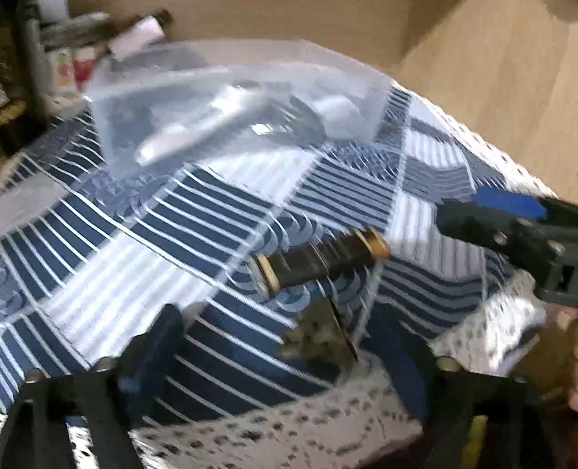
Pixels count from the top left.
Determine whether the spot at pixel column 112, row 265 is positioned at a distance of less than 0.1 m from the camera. no
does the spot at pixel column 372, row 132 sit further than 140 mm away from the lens yes
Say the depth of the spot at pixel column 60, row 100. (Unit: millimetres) It's roughly 226 mm from the lens.
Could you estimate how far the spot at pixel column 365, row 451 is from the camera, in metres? Roughly 0.082 m.
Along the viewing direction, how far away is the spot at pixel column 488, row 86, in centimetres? 28.3 cm, roughly.
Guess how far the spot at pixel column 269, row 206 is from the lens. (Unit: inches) I'd estimate 7.1 in.
